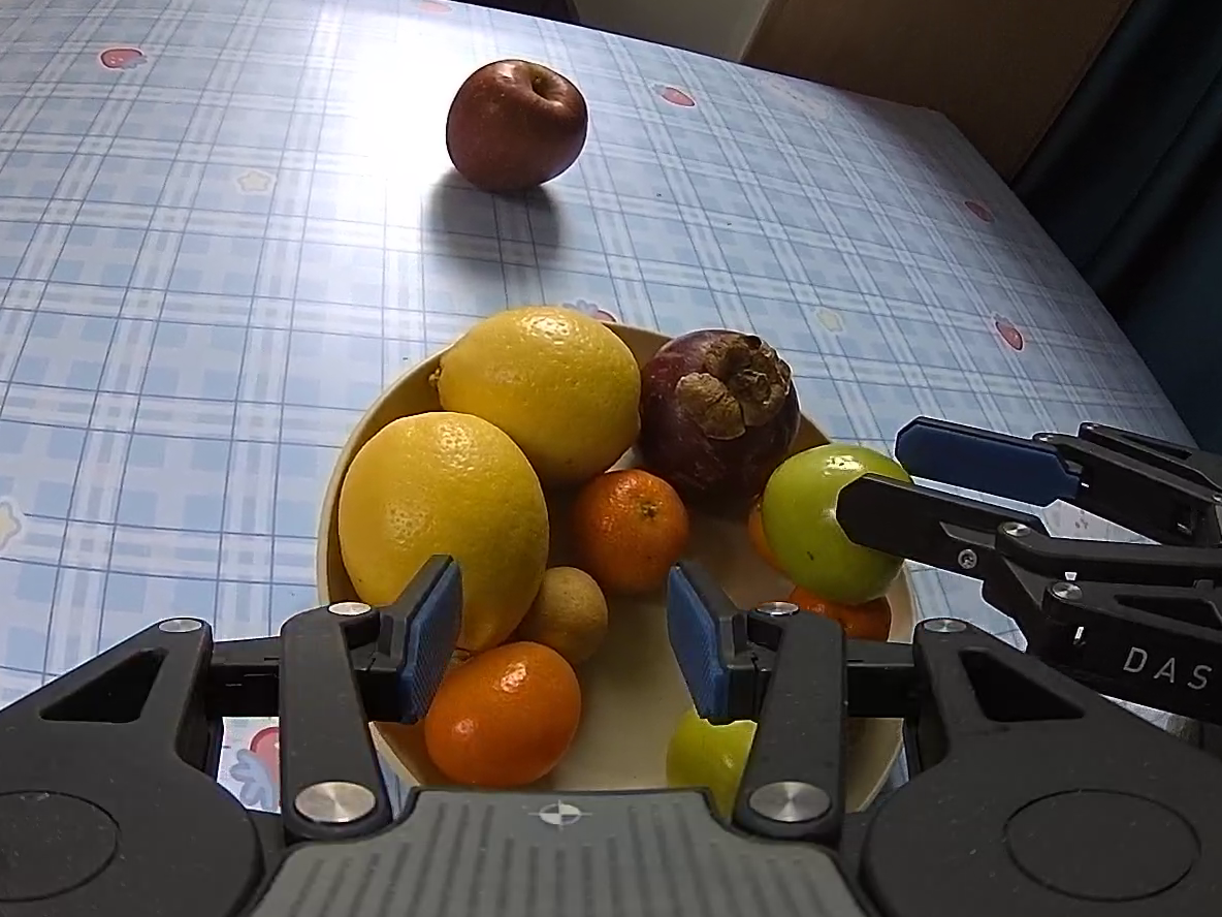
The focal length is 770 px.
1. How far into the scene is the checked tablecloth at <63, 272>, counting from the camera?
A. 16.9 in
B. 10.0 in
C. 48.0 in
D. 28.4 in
B
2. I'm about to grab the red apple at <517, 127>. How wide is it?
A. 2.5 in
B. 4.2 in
A
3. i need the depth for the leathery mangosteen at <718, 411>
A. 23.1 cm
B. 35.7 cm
A
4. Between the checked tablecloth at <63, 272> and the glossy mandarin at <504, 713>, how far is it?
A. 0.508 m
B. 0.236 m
B
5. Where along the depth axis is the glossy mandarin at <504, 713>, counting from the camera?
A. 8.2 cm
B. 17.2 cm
B
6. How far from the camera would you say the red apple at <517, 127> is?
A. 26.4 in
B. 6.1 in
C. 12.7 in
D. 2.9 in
C
